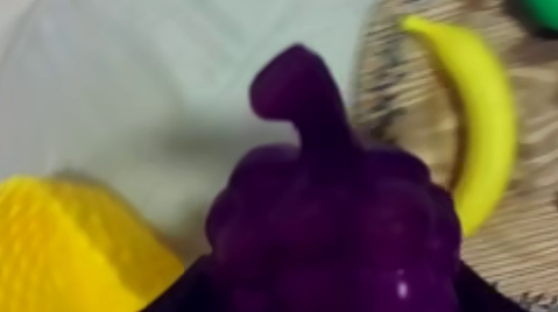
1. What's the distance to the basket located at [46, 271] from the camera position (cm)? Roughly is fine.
40 centimeters
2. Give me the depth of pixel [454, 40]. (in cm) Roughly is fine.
27 centimeters
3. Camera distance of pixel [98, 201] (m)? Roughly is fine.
0.32 meters
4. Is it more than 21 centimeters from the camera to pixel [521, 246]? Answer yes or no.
Yes
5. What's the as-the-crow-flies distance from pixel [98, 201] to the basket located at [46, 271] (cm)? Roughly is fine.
15 centimeters
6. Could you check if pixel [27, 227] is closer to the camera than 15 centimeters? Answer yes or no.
No
